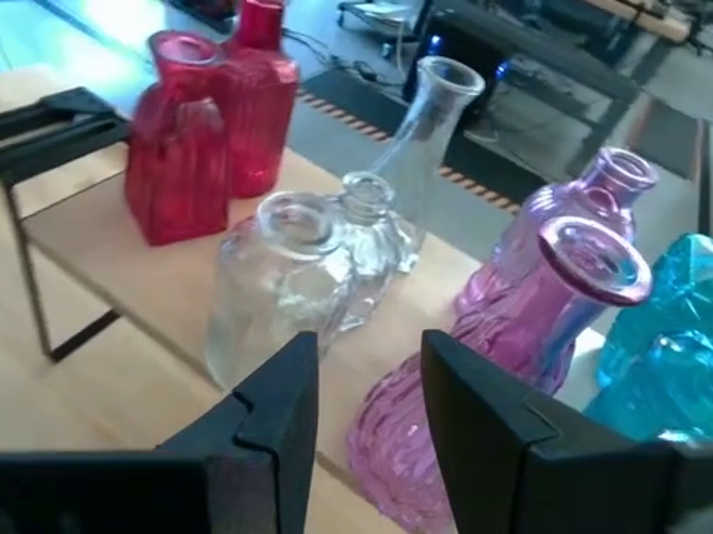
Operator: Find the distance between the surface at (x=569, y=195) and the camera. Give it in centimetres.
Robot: 25.0 centimetres
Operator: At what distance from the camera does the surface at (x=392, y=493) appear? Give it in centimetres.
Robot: 21.1 centimetres
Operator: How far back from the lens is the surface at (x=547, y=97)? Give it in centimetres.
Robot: 320.2 centimetres
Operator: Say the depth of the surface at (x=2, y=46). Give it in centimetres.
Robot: 209.6 centimetres
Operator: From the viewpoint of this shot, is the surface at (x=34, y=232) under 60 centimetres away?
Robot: Yes
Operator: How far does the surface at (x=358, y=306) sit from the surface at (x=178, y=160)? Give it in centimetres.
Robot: 12.6 centimetres
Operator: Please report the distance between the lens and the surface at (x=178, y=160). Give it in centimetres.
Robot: 25.4 centimetres
